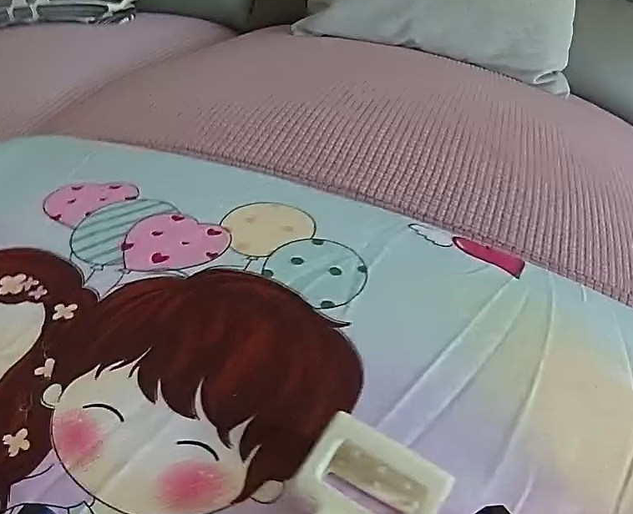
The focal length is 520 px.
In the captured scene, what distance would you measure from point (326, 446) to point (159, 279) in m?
0.143

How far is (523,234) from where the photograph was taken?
0.378 m

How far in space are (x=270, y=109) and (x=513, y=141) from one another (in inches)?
9.62

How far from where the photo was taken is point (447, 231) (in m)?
0.359

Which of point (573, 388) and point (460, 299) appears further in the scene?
point (460, 299)

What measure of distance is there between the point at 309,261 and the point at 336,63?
0.402 meters

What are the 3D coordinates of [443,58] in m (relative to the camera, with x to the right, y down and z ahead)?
(0.179, -0.283, 0.670)

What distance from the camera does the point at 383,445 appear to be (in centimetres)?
17.6

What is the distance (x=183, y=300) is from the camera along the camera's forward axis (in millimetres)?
260

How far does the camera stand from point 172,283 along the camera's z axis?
0.270 m

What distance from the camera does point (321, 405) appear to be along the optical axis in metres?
0.220

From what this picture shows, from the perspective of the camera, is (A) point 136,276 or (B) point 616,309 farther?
(B) point 616,309

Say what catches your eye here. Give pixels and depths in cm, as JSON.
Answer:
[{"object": "cartoon-print cloth", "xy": [554, 395], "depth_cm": 23.8}]

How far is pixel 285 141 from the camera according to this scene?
443 mm

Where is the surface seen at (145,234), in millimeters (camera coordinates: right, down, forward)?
(-103, -16, 301)

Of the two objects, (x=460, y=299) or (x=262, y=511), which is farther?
(x=460, y=299)

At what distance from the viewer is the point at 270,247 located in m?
0.304

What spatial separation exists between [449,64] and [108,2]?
607 mm
